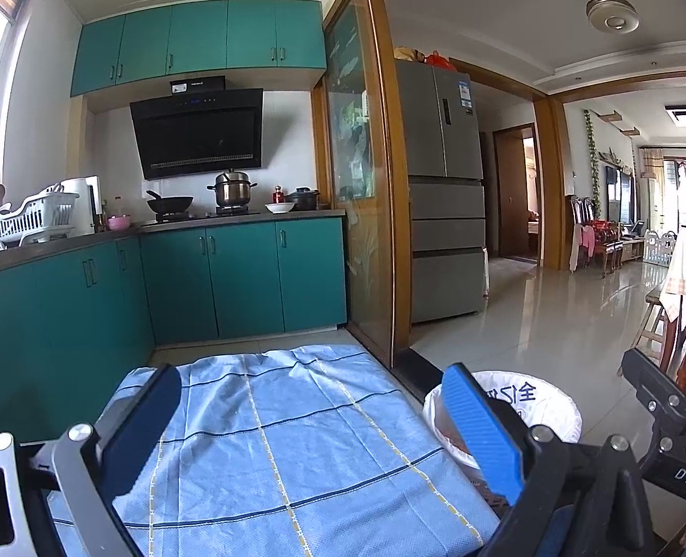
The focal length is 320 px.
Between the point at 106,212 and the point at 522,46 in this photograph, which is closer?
the point at 106,212

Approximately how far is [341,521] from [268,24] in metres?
2.54

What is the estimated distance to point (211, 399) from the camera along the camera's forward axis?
19.39 inches

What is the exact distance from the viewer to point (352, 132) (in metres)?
1.77

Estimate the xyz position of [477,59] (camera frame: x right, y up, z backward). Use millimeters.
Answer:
(1617, 2470, -2799)

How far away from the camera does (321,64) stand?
1.88m

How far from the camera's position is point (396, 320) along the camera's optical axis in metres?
1.70

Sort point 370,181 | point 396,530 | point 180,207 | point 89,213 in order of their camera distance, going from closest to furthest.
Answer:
1. point 396,530
2. point 89,213
3. point 370,181
4. point 180,207

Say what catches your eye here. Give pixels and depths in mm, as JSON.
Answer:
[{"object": "basket", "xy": [548, 399], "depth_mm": 487}]

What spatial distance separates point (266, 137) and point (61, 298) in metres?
1.97

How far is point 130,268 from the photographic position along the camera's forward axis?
4.771ft

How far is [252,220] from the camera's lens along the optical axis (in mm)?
1861

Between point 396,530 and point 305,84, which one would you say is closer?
point 396,530

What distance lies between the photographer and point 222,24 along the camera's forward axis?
62.23 inches

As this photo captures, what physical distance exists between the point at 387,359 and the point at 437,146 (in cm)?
141.7

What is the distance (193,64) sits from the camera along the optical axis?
1.60 m

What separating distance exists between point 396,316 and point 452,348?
0.47 m

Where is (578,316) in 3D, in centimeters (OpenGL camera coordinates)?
(194.5, -30.6, -208.7)
